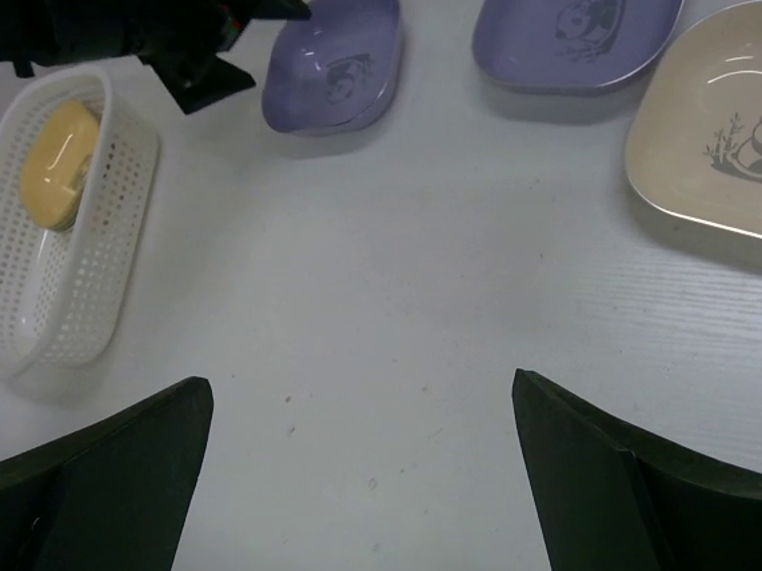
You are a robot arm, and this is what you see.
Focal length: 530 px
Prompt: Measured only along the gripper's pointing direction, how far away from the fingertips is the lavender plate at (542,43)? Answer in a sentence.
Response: Along the gripper's pointing direction, the lavender plate at (542,43) lies ahead of the fingertips by 346 mm.

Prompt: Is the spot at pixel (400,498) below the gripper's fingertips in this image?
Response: Yes.

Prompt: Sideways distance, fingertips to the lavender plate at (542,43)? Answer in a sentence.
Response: With respect to the gripper tips, the lateral displacement of the lavender plate at (542,43) is 134 mm right.

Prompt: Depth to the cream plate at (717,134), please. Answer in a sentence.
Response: The distance from the camera to the cream plate at (717,134) comes out to 338 mm.

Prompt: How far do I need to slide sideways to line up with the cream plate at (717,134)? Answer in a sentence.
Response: The sideways correction needed to align the end effector with the cream plate at (717,134) is 224 mm right.

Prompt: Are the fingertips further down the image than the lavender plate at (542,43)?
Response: Yes.

